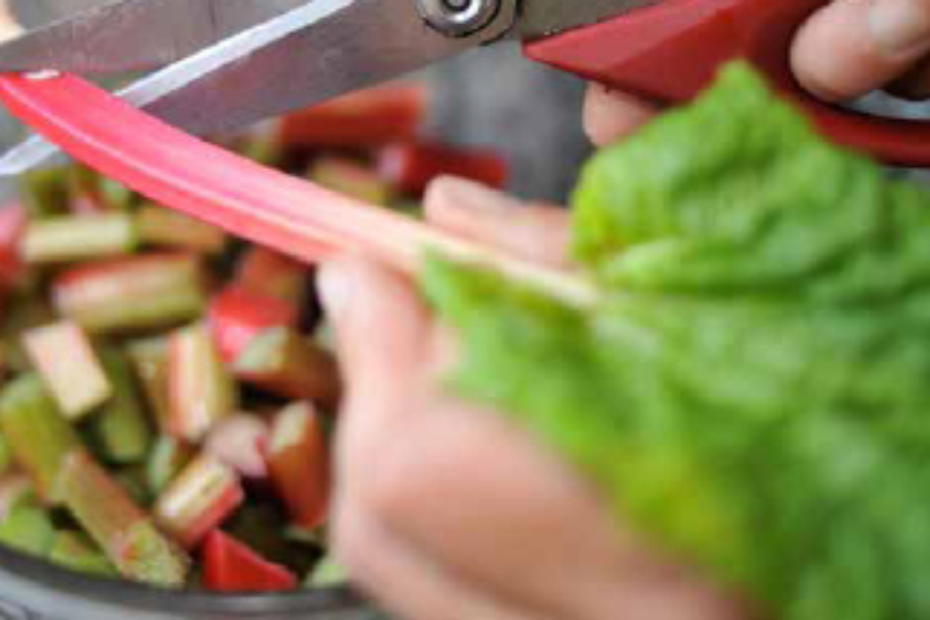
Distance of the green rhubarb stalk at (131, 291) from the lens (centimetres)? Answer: It's 54.1 centimetres away.
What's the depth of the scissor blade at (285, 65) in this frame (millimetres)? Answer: Estimated at 448 millimetres.
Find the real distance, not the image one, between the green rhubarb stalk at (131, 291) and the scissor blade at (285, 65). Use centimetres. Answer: approx 10.9 centimetres
